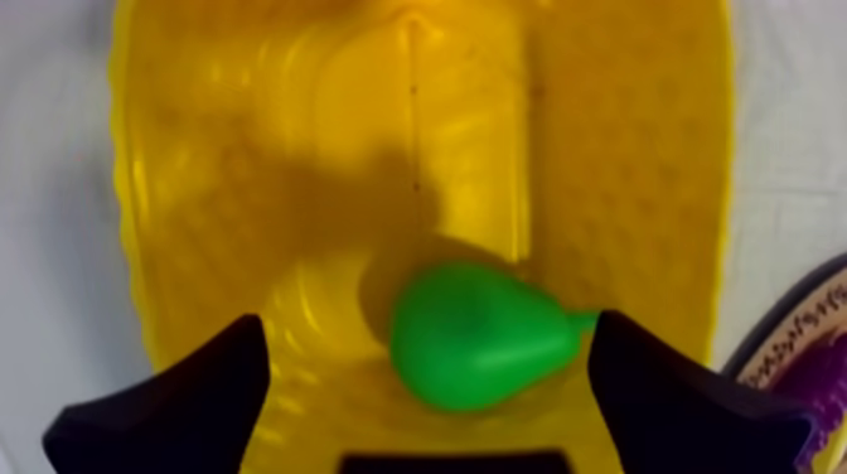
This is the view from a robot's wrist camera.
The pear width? approx. 73 millimeters
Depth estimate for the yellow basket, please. approx. 186 millimeters
